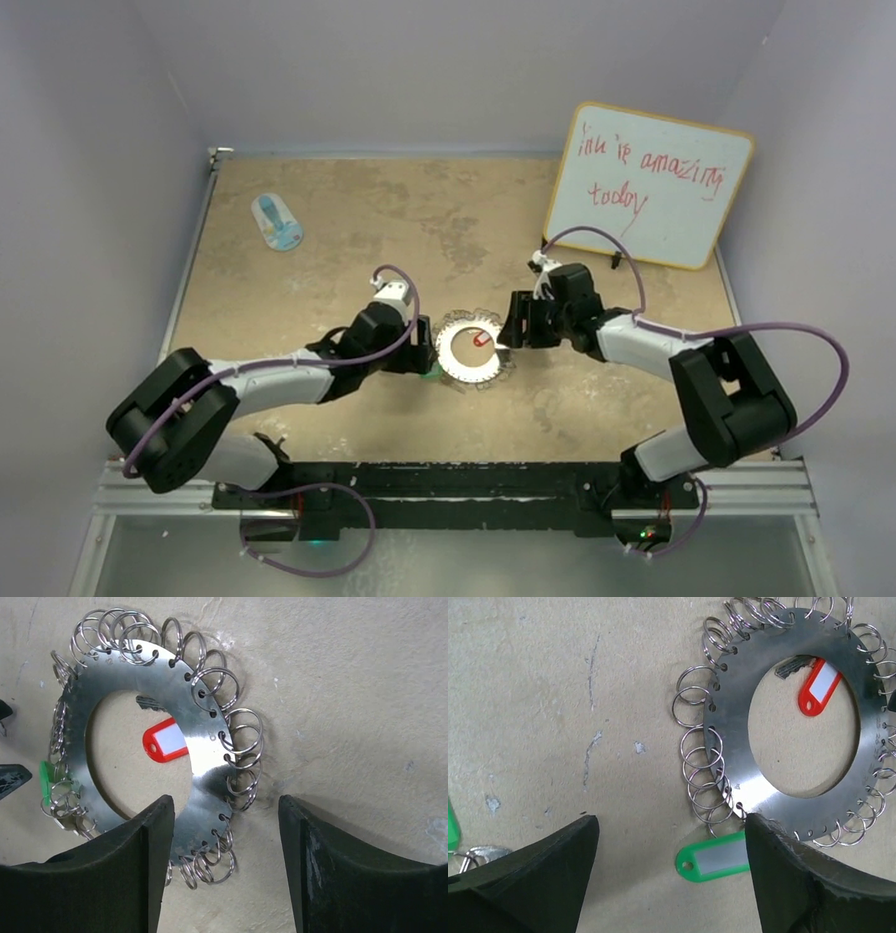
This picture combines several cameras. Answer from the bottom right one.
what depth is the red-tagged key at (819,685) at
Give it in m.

~0.189 m

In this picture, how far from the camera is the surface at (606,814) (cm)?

~15.7 cm

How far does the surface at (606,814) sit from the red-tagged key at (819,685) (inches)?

~5.8 in

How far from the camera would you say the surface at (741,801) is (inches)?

~6.8 in

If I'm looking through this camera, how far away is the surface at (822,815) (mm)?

~192 mm

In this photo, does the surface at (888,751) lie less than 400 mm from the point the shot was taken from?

yes

